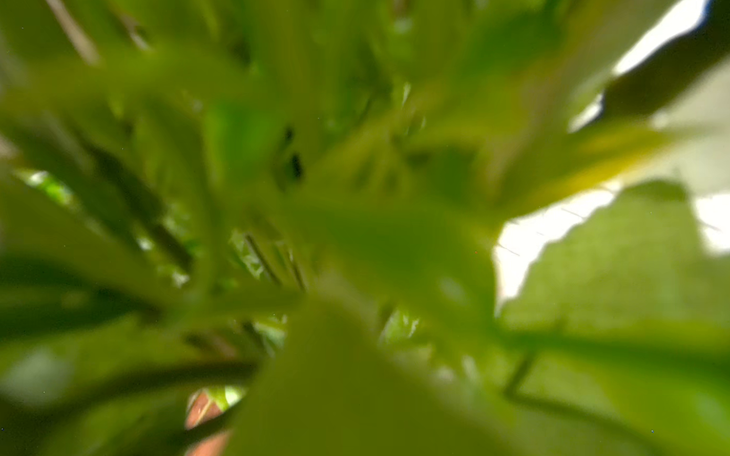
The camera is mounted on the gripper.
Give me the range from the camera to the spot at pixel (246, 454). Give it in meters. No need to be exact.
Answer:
0.04 meters
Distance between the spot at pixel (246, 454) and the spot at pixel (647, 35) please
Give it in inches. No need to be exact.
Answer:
4 inches
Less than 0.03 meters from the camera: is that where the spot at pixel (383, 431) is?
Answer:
No
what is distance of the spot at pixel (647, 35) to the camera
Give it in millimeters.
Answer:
78 millimeters
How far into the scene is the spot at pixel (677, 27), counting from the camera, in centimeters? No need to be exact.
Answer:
8 centimeters
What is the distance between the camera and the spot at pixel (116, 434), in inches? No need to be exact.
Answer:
3 inches
